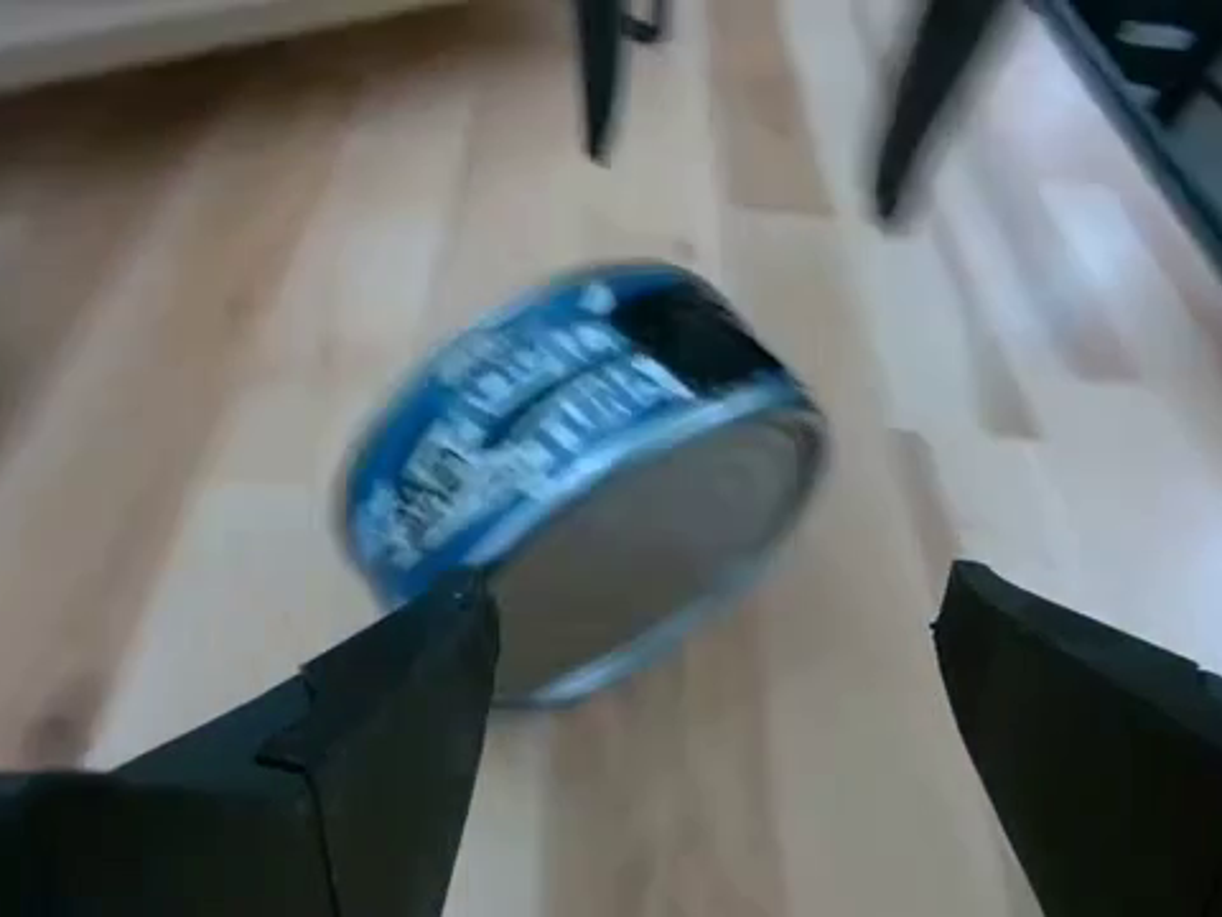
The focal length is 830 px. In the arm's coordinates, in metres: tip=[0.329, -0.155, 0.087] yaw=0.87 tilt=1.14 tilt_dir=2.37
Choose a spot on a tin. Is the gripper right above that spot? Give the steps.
Tin: pixel (579, 472)
Spot straight below the gripper: (636, 822)
Gap right in the picture: about -0.019 m
Gap up in the picture: about 0.014 m
Picture right, in the arm's axes = (cos(yaw), sin(yaw)) = (cos(0.87), sin(0.87)) = (0.645, 0.764)
Picture up, in the arm's axes = (-sin(yaw), cos(yaw)) = (-0.764, 0.645)
Move = gap right * picture right + gap up * picture up = -0.019 * (0.645, 0.764) + 0.014 * (-0.764, 0.645) = (-0.023, -0.005) m
Goal = tip + move = (0.329, -0.155) + (-0.023, -0.005) = (0.306, -0.160) m
Length of the move = sqrt((-0.023)^2 + (-0.005)^2) = 0.024 m
Lined up (within 0.02 m)? 0.024 >= 0.02, so no
